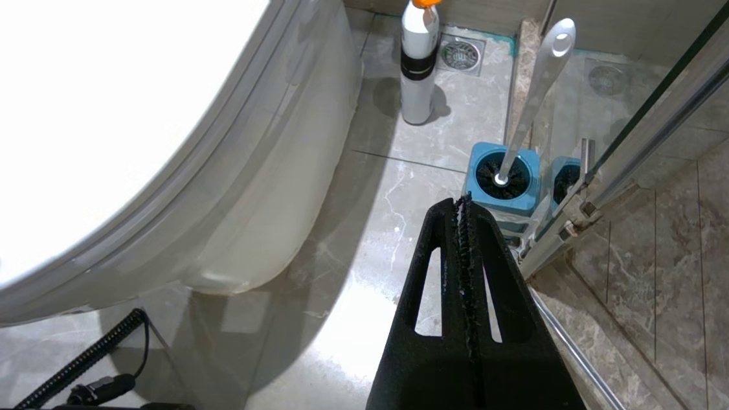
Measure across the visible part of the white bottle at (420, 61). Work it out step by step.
Actual span ≈ 6.3 cm
Edges: (400, 61), (436, 62)
Span in the image = √((436 − 400)² + (62 − 61)²) = 36 px
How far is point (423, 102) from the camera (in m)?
0.804
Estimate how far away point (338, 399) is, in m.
0.652
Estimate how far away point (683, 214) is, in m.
0.771
